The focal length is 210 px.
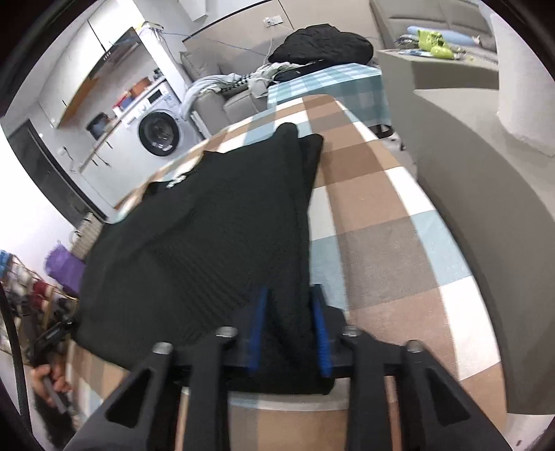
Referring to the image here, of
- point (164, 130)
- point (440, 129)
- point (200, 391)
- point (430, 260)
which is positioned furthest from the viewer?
point (164, 130)

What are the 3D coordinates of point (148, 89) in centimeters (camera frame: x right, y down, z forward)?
(-142.7, -157.2, 147.4)

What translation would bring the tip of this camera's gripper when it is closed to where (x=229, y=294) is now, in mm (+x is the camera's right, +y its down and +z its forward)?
(-45, 9, 35)

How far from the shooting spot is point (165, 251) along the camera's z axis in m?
0.231

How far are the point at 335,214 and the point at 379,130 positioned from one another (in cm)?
112.7

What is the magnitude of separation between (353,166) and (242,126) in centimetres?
38.8

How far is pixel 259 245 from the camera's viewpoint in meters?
0.182

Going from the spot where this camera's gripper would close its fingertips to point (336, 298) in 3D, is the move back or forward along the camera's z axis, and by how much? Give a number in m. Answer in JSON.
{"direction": "forward", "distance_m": 0.023}

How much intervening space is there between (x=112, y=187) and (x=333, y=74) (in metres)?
3.212

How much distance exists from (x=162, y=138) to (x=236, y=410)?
2634 mm

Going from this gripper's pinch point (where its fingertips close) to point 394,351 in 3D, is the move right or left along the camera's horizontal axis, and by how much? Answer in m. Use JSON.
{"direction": "right", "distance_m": 0.042}

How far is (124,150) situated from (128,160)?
16.4 centimetres

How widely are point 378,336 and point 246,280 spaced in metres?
0.108

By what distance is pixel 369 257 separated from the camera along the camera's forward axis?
161mm

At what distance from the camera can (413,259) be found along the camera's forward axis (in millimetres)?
144

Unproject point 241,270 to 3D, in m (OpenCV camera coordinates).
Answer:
(-0.035, 0.026, 0.174)

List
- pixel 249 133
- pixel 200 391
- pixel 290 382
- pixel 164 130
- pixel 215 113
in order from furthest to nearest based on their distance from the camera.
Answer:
1. pixel 164 130
2. pixel 215 113
3. pixel 249 133
4. pixel 290 382
5. pixel 200 391

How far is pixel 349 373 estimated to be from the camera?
6.4cm

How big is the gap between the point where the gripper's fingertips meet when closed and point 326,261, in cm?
6.0

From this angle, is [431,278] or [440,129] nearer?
[431,278]

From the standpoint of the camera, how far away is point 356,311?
14.0 centimetres

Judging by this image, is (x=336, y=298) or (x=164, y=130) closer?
(x=336, y=298)

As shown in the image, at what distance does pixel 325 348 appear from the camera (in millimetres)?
72

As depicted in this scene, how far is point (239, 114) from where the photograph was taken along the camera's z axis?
1.618 meters

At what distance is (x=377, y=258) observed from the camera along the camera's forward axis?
15.8 cm

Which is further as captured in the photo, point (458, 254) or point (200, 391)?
point (458, 254)

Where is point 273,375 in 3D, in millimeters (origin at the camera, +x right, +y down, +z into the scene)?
(-7, 86, 115)
